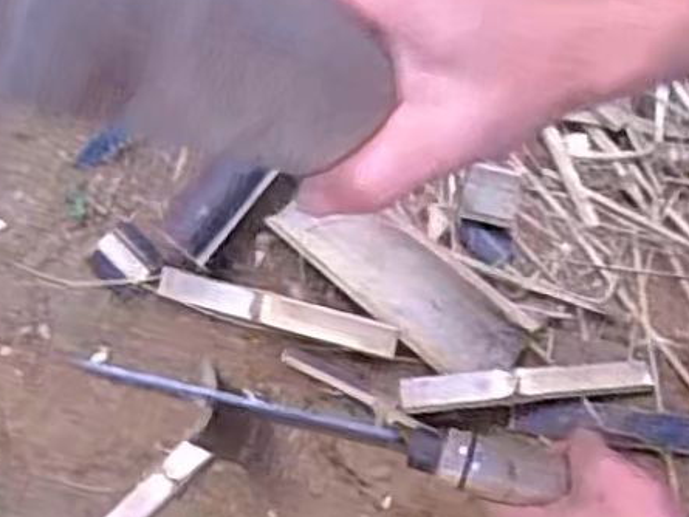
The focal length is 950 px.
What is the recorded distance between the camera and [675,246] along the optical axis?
790 mm

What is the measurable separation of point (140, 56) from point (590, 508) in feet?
1.187

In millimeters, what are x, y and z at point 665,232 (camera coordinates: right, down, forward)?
(273, -22, 797)

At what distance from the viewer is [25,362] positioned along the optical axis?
0.812 m

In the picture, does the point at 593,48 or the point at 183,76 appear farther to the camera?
the point at 593,48

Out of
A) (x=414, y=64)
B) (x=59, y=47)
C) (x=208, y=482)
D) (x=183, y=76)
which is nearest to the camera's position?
(x=59, y=47)

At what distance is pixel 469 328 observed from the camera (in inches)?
31.31

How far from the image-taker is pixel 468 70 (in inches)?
12.51

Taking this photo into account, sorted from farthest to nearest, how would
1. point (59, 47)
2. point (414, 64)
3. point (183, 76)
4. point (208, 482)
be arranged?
point (208, 482) > point (414, 64) > point (183, 76) > point (59, 47)

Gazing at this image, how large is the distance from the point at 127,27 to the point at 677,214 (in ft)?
2.209

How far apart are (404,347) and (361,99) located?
50.2cm

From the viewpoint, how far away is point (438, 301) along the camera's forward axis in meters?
0.798

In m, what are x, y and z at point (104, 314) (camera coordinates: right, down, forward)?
(-0.204, 0.048, 0.818)

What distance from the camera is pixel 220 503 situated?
76.7cm

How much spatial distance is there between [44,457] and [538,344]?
0.417 meters

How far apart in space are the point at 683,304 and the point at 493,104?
52.9cm

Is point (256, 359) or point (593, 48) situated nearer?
point (593, 48)

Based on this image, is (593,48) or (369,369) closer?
(593,48)

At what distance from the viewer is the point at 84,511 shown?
0.775 metres

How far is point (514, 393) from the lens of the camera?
0.747 m

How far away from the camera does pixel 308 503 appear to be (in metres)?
0.771

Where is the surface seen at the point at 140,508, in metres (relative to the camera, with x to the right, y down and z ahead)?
(-0.161, 0.198, 0.760)

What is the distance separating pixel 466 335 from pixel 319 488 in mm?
175
